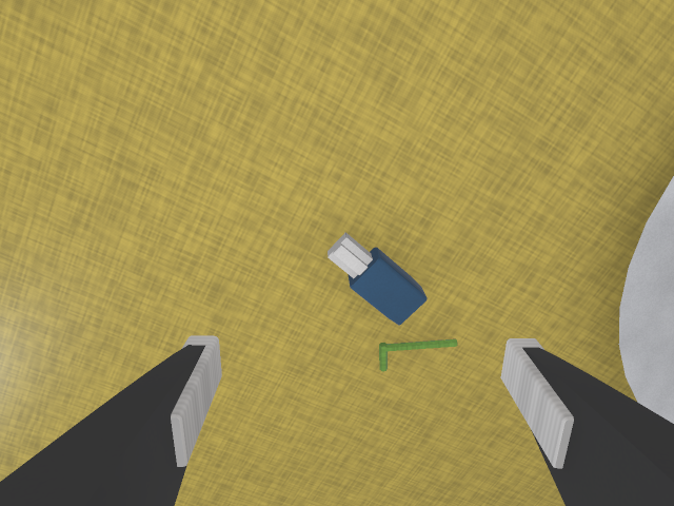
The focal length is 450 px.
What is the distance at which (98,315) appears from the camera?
0.200m

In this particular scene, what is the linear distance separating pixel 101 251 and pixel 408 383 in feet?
0.505

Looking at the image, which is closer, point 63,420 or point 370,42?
point 370,42

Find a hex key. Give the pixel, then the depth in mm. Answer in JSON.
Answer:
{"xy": [410, 346], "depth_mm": 211}

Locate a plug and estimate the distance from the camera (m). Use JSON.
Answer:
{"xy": [378, 279], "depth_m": 0.184}

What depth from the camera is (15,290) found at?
0.635 ft

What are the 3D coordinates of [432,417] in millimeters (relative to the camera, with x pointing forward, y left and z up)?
(233, -50, -86)

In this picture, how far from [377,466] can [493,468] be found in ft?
0.214

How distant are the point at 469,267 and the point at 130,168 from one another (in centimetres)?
14.8

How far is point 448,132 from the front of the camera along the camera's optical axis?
177mm

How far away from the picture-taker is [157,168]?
17.7cm

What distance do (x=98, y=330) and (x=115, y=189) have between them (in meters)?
0.068

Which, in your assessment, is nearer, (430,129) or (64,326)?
(430,129)

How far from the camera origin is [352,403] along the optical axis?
0.226m

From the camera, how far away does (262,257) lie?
0.635ft

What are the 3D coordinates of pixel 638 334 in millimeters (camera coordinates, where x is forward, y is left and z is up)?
(202, -137, -37)

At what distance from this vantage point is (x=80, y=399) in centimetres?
21.7

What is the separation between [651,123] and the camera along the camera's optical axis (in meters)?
0.180

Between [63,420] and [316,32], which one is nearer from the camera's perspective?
[316,32]
